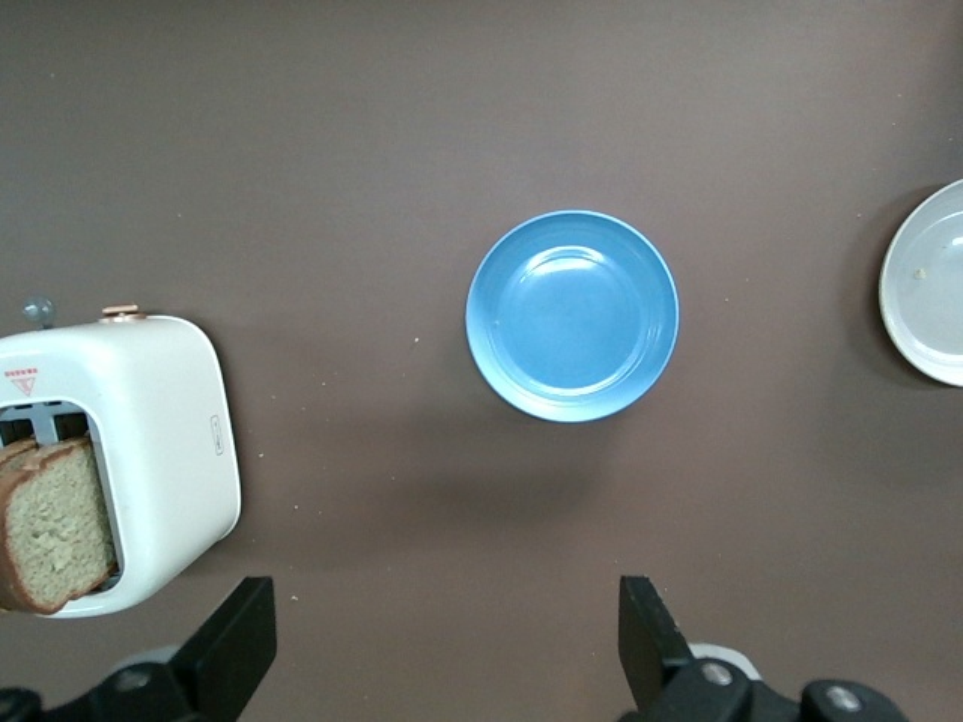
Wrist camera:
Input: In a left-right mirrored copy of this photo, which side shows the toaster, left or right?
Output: right
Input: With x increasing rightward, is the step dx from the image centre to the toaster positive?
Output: no
